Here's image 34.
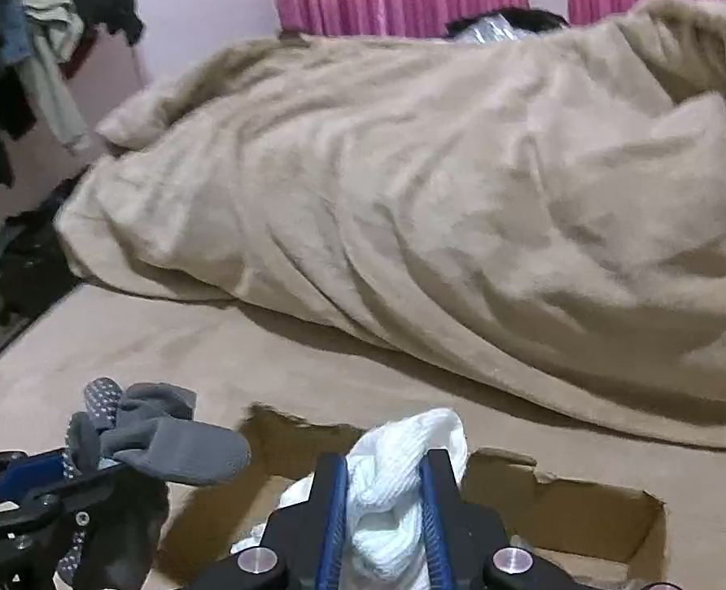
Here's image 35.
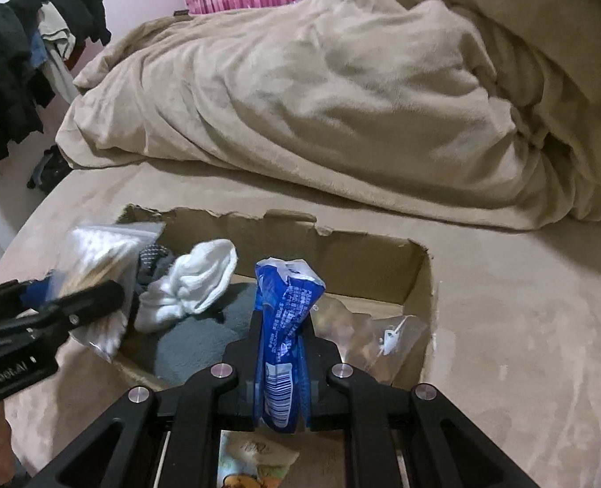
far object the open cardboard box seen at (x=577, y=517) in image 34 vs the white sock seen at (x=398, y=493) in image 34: open cardboard box
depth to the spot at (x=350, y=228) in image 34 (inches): 16.1
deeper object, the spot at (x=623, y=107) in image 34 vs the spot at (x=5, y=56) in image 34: spot at (x=5, y=56) in image 34
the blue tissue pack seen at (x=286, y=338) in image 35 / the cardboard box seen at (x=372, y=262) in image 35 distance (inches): 3.9
